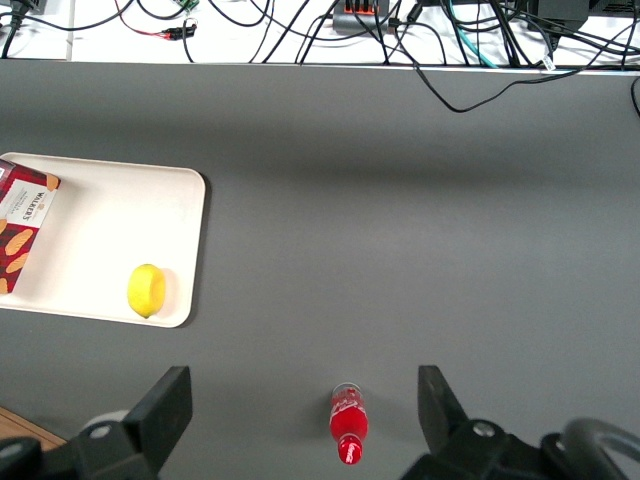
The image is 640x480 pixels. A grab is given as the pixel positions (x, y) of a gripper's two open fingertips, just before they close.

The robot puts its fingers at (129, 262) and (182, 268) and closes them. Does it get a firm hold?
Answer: No

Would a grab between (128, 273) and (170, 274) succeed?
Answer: Yes

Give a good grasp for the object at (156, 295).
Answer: [[123, 286], [173, 293]]

